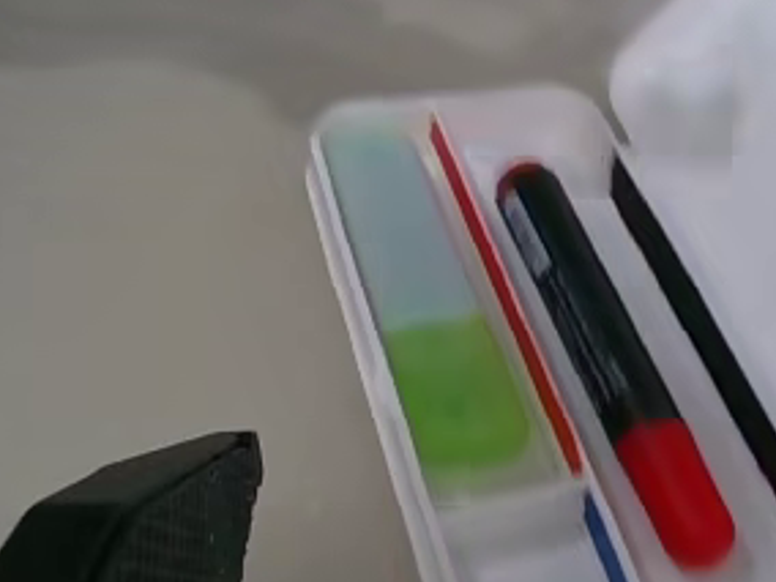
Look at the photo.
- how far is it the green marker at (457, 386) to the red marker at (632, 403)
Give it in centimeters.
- That's roughly 4cm.
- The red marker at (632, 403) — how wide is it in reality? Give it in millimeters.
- Somewhere near 16mm.
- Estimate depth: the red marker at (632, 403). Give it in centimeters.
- The camera is 25cm from the red marker at (632, 403).
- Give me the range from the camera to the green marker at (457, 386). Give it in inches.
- The green marker at (457, 386) sits about 10in away.
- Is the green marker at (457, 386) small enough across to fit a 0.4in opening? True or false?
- False
